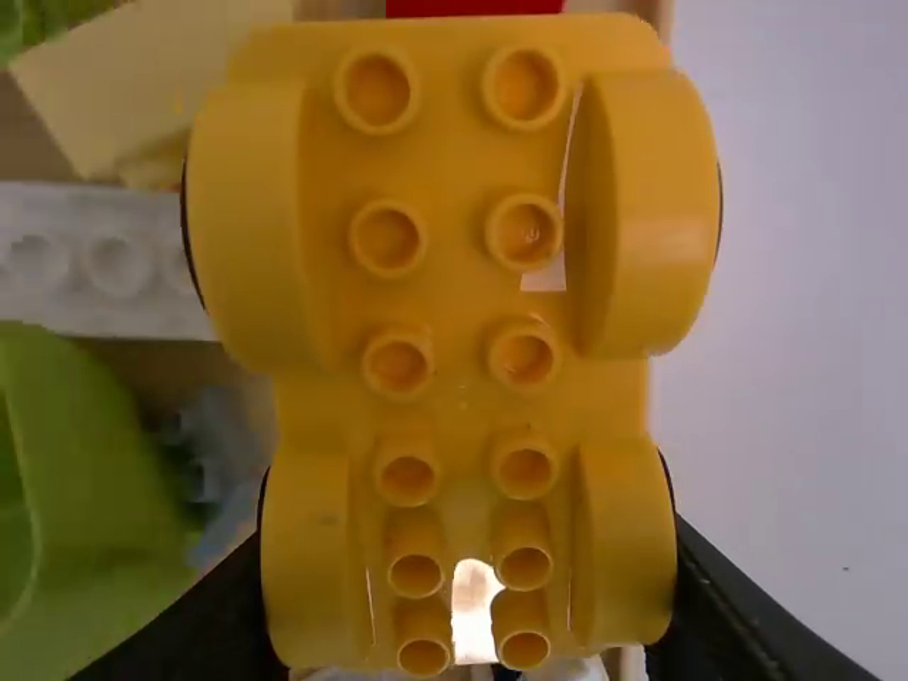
in my own camera frame should I move up or down so I'm pointing straight at the white beam at <107, 261>
up

Estimate how far the green block at <71, 470> sits to the left or right of the gripper tips.
left: 0.072 meters

how far in front of the tool tip is the white beam at <107, 261>, along the approach
0.042 meters

Is the white beam at <107, 261> left or right of the gripper, and by how much?
left: 0.076 meters

Along the direction of approach, how far does the green block at <71, 470> lie ahead of the tips?
0.009 meters

